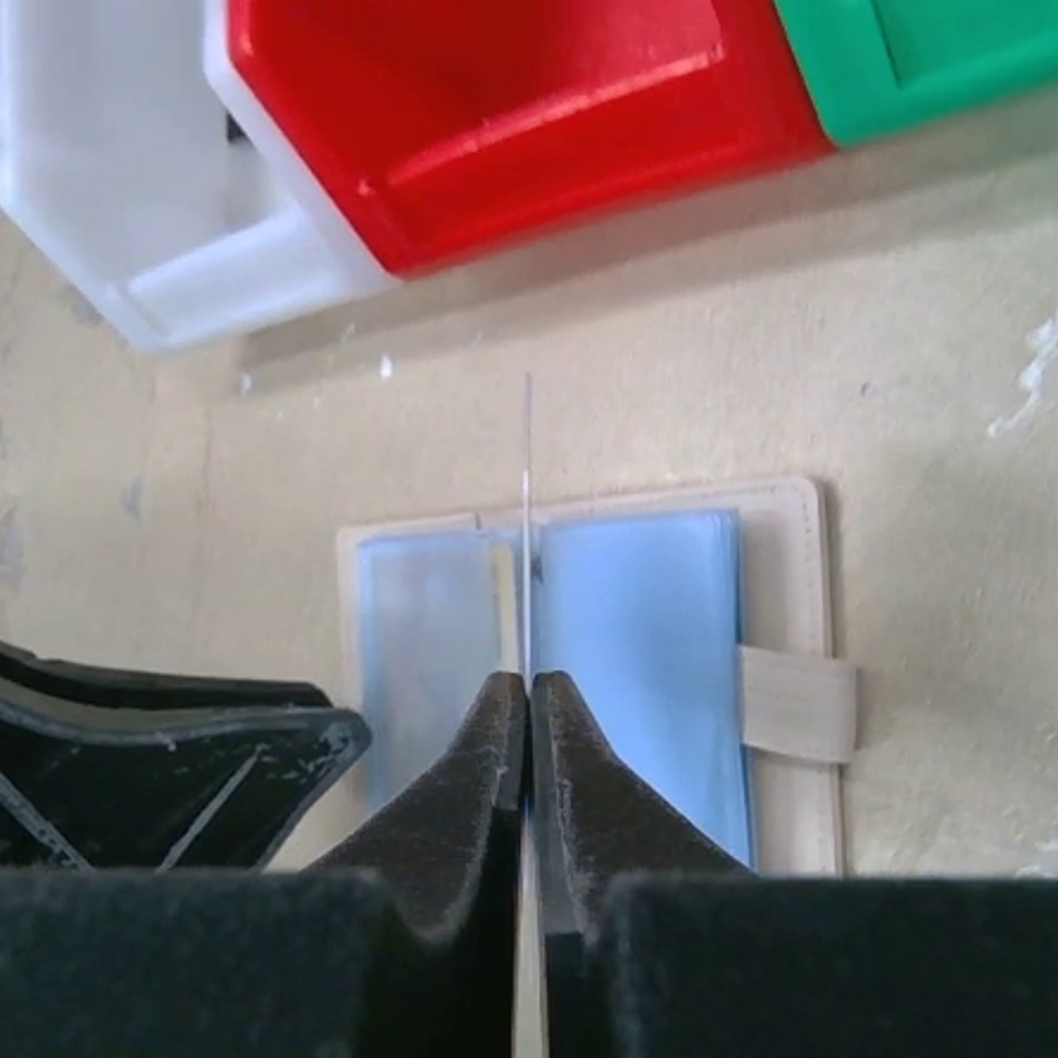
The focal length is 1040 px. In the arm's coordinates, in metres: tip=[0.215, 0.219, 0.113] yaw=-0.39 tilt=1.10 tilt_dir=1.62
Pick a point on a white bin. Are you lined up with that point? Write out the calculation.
White bin: at (181, 219)
Going straight down, the gripper lands at: (814, 673)
Gap right in the image ~ -0.211 m
Gap up in the image ~ 0.148 m
Image right, in the arm's axes = (cos(yaw), sin(yaw)) = (cos(-0.39), sin(-0.39)) = (0.925, -0.380)
Image up, in the arm's axes = (-sin(yaw), cos(yaw)) = (0.380, 0.925)
Move = gap right * image right + gap up * image up = -0.211 * (0.925, -0.380) + 0.148 * (0.380, 0.925) = (-0.139, 0.217) m
New position = tip + move = (0.215, 0.219) + (-0.139, 0.217) = (0.076, 0.436) m
Distance to move = sqrt((-0.139)**2 + 0.217**2) = 0.258 m
Lined up (within 0.02 m)? 0.258 >= 0.02, so no
